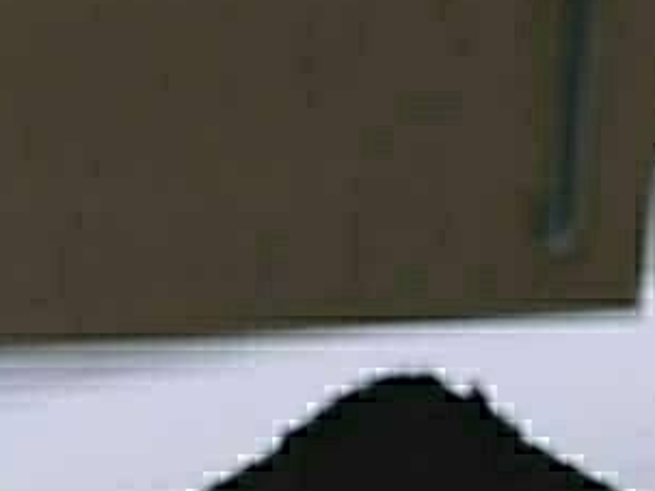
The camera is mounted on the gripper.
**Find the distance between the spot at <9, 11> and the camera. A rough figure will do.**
The camera is 17 in from the spot at <9, 11>.

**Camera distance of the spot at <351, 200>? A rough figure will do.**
18 in, roughly.

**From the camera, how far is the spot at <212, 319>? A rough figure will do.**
Roughly 19 in from the viewpoint.

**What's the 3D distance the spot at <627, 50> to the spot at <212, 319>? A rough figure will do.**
It comes to 6 in.

